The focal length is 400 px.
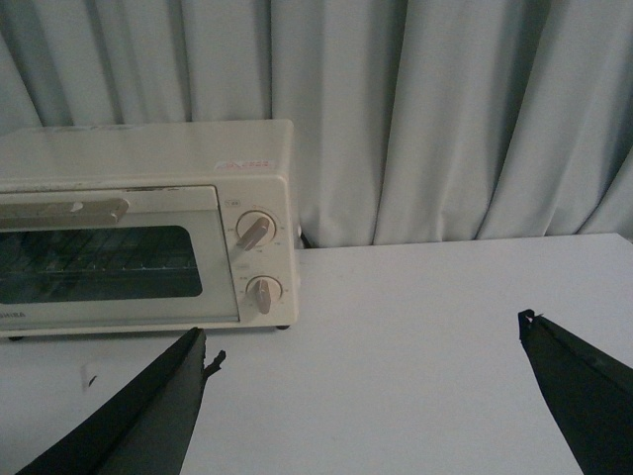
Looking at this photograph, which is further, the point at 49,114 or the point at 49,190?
the point at 49,114

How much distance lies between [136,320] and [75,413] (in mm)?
101

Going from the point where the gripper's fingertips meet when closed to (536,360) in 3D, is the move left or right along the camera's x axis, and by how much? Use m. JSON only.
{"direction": "right", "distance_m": 0.046}

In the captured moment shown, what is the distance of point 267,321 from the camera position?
1.400 ft

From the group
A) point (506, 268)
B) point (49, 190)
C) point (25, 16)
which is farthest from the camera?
point (506, 268)

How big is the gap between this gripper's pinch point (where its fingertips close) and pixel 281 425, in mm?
298

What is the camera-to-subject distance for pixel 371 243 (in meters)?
0.630

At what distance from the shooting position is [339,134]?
517mm

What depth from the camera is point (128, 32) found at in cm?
44.5

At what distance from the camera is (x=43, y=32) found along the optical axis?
45.3 cm

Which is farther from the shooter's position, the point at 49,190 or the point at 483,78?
the point at 483,78

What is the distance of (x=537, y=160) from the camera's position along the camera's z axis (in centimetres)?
54.3

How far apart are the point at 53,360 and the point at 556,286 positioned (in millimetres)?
629

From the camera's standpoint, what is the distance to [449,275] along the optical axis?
564 mm

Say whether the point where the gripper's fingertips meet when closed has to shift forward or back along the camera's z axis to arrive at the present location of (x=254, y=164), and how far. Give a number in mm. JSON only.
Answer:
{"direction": "forward", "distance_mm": 264}

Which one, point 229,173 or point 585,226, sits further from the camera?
point 585,226

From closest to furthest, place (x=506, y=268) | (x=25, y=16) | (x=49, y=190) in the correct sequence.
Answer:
(x=49, y=190) → (x=25, y=16) → (x=506, y=268)

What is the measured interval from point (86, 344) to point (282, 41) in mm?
409

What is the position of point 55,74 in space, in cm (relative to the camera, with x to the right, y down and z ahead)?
(-32.3, -20.7, 48.3)

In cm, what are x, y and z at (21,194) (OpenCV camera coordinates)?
(-25.7, -4.2, 33.9)

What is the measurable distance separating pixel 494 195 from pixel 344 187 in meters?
0.225

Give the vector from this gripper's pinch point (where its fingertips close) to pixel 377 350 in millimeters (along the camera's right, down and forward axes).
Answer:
(59, 97, 334)

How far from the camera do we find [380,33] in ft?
1.499

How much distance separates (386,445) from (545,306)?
0.301 meters

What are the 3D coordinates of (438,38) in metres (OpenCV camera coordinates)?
(0.139, -0.233, 0.446)

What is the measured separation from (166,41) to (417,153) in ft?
1.109

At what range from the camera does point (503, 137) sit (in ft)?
1.765
